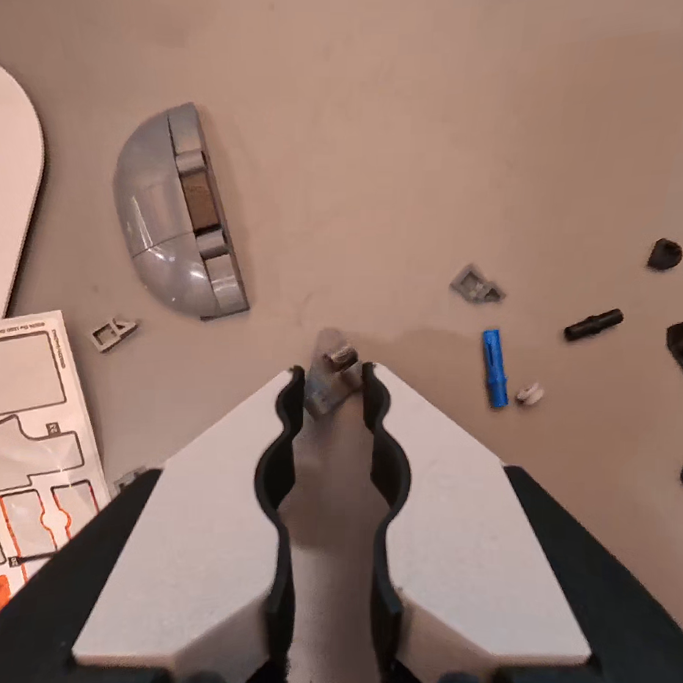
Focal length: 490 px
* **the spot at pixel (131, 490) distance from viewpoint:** 8.5 cm
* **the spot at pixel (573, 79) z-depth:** 16.6 cm
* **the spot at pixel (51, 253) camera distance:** 16.9 cm
